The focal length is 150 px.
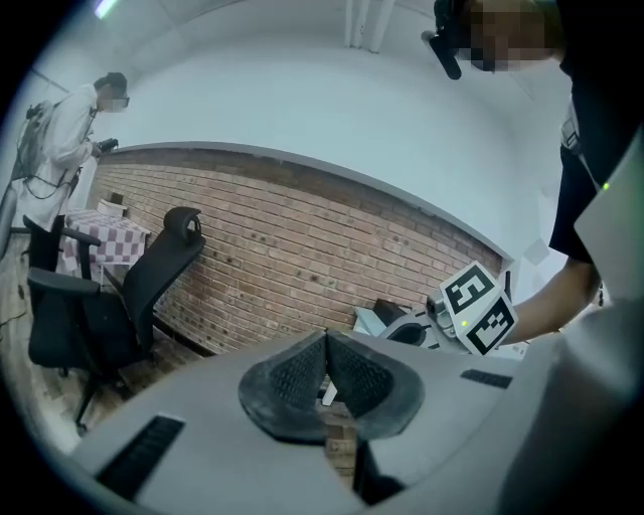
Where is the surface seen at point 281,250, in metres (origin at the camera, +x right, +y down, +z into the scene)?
(-0.234, -0.036, 0.819)

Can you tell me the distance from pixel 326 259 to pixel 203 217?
2.683 feet

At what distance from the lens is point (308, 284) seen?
0.830m

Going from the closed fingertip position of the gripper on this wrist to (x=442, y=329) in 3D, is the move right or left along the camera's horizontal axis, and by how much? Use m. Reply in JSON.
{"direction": "right", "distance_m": 0.129}

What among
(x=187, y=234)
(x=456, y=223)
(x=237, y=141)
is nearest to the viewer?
(x=187, y=234)

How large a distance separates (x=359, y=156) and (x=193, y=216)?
0.864 m

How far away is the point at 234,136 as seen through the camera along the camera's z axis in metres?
0.653

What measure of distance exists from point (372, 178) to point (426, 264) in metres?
0.615

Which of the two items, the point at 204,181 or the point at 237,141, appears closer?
the point at 237,141

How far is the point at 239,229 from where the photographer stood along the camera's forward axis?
2.647ft

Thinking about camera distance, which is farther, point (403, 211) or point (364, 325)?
point (403, 211)

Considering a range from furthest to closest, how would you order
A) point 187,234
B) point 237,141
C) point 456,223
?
1. point 456,223
2. point 237,141
3. point 187,234

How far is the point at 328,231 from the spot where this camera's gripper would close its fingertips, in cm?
74.0

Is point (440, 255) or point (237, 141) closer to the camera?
point (237, 141)

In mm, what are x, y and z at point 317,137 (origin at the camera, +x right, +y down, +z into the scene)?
(-31, -628, 666)

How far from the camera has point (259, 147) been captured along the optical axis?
2.186 ft

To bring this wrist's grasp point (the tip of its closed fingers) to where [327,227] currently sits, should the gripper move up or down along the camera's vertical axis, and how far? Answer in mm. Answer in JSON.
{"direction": "up", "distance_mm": 217}

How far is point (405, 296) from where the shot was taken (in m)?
0.851

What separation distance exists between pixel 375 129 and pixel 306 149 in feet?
1.359

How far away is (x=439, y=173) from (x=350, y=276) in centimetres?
80.7

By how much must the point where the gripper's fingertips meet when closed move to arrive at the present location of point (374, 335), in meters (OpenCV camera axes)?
(0.192, 0.251, 0.424)

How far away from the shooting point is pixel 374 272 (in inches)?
33.06

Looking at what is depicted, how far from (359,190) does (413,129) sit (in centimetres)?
53.6

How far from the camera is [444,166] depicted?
687 mm

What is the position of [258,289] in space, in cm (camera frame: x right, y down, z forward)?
(-37.6, 18.3, 82.1)

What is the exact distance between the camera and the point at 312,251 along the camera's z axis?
825 mm

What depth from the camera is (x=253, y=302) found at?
32.41 inches
